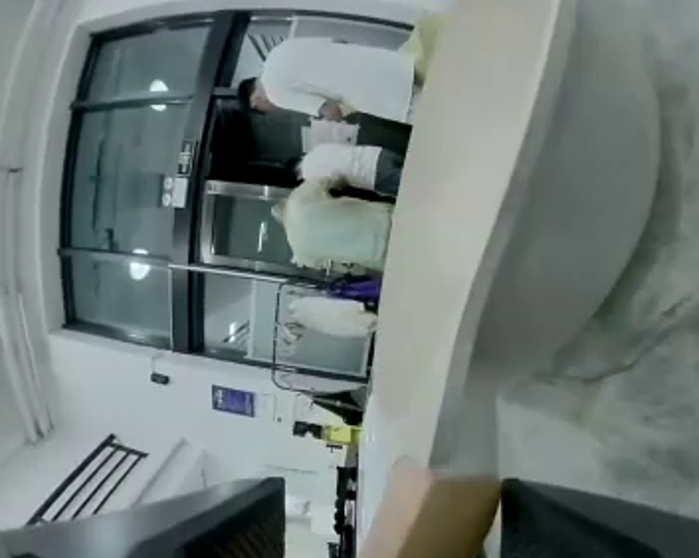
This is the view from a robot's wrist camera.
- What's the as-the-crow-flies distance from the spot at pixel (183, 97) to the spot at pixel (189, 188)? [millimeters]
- 984 mm or so.
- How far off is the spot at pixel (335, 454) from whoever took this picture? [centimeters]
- The depth is 278.2 cm.
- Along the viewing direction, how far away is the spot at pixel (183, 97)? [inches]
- About 107.5 in.
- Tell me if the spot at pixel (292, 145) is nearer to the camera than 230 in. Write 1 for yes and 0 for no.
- 1
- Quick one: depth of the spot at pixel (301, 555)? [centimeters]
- Roughly 259.0 cm.
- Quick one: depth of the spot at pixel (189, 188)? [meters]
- 2.714 m from the camera.
